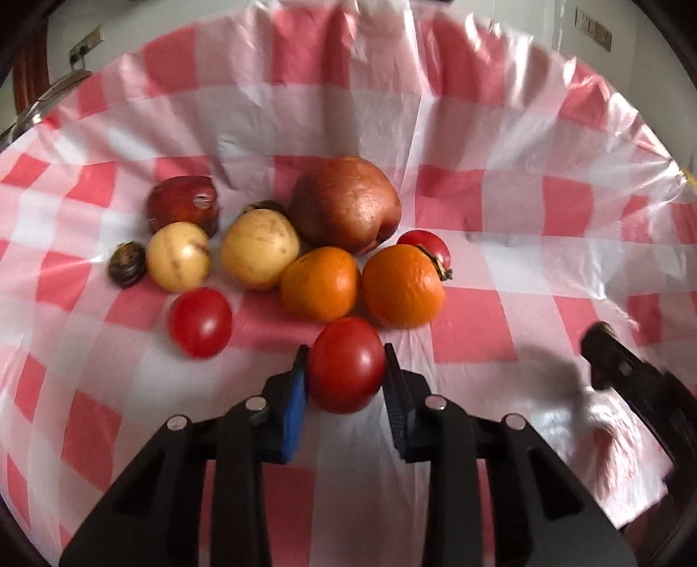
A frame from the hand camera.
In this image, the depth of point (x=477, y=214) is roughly 19 centimeters.
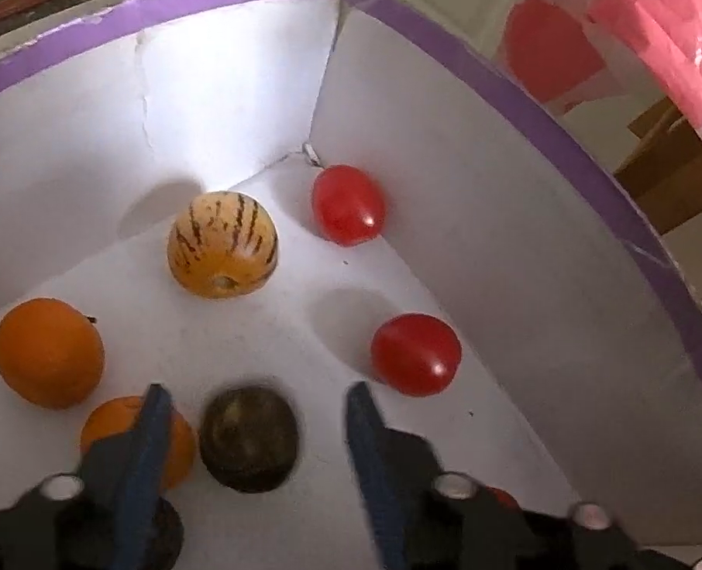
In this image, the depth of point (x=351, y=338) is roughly 22 centimeters.
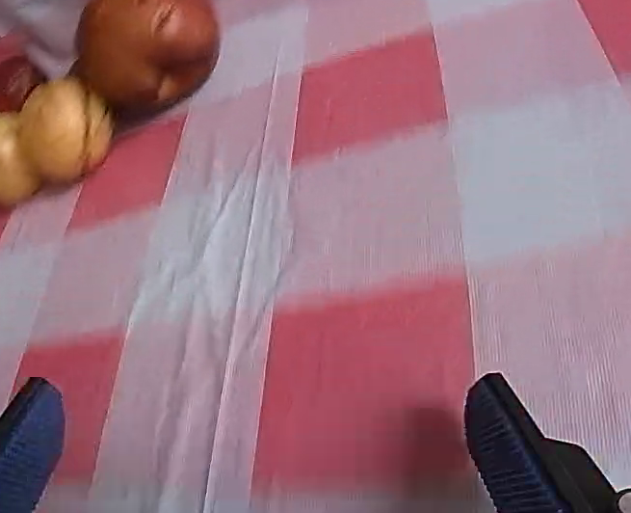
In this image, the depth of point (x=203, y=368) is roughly 17 centimeters.
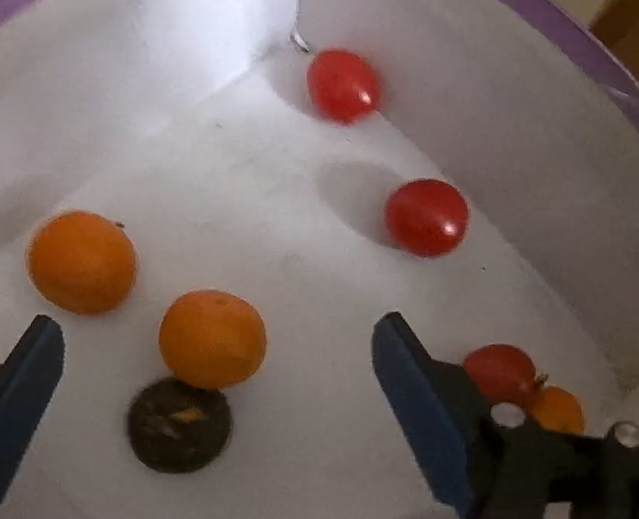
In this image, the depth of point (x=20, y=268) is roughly 19 centimeters.
